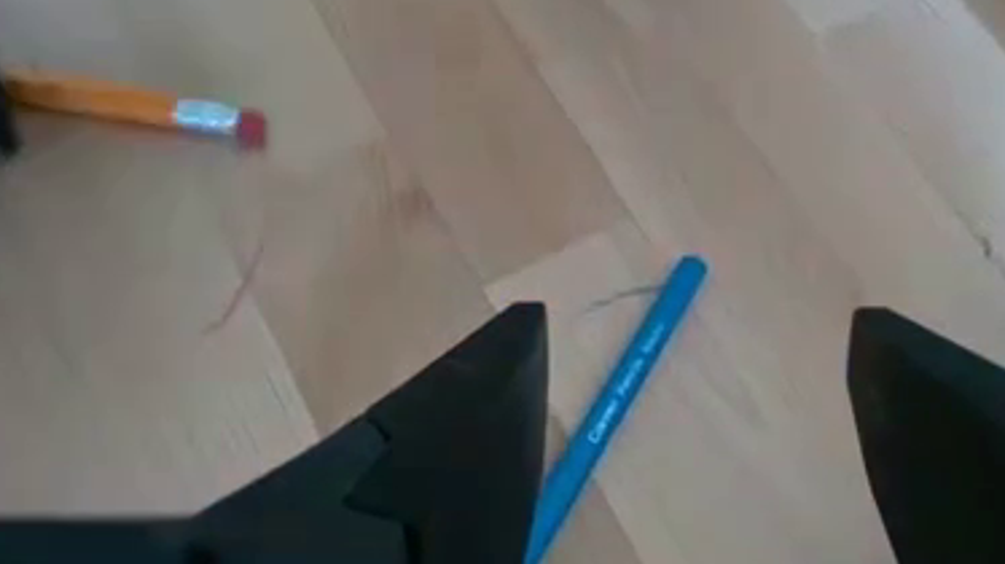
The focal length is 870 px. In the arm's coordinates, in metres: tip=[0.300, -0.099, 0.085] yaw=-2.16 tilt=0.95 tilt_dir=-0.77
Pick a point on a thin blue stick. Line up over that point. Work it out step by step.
Thin blue stick: at (568, 476)
Where the gripper would land: (555, 528)
Offset right in the image: about 0.002 m
Offset up in the image: about 0.011 m
Image right, in the arm's axes = (cos(yaw), sin(yaw)) = (cos(-2.16), sin(-2.16)) = (-0.556, -0.831)
Image up, in the arm's axes = (-sin(yaw), cos(yaw)) = (0.831, -0.556)
Move = offset right * image right + offset up * image up = 0.002 * (-0.556, -0.831) + 0.011 * (0.831, -0.556) = (0.008, -0.008) m
Target = tip + move = (0.300, -0.099) + (0.008, -0.008) = (0.308, -0.107) m
Length of the move = sqrt(0.008^2 + (-0.008)^2) = 0.011 m
Lined up to begin with (within 0.02 m)? 0.011 < 0.02, so yes
